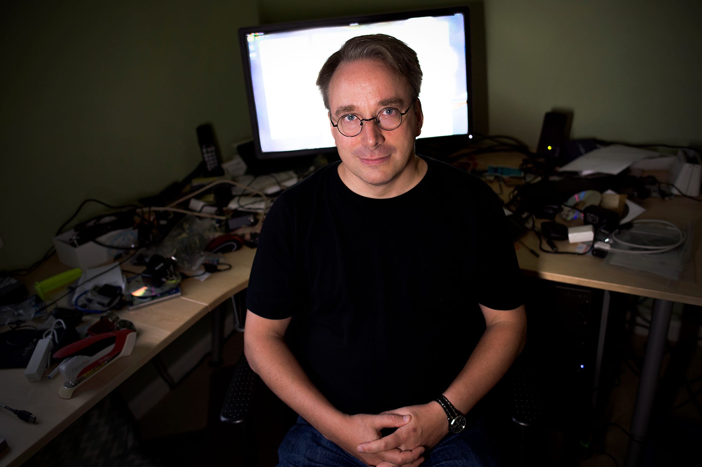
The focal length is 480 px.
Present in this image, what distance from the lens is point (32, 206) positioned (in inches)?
57.5

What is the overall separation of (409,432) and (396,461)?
0.21ft

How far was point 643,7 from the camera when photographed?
5.31 feet

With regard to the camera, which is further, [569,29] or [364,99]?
[569,29]

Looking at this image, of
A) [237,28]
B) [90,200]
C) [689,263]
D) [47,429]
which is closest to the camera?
[47,429]

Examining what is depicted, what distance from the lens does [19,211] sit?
1.43 metres

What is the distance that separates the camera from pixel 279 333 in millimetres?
1174

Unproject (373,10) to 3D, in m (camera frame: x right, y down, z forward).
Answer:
(0.09, -0.91, 1.95)

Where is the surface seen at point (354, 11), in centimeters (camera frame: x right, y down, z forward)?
(2, -92, 197)

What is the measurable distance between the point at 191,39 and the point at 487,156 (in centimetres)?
129

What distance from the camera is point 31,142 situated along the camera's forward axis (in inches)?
56.2

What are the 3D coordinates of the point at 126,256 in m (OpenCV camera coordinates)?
(-0.72, 0.07, 1.52)

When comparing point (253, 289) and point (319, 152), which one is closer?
point (253, 289)

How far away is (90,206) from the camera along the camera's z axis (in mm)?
1618

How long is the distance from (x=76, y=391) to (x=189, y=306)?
1.08 ft

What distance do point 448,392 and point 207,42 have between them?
1685 millimetres

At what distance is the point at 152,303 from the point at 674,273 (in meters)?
1.36

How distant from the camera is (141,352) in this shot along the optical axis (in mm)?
1120

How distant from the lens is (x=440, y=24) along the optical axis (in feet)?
5.37

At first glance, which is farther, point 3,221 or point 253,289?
point 3,221

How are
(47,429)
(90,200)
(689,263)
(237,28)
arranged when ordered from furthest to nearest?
(237,28) > (90,200) > (689,263) > (47,429)

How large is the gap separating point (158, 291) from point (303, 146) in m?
0.74

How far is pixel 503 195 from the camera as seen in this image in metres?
1.66
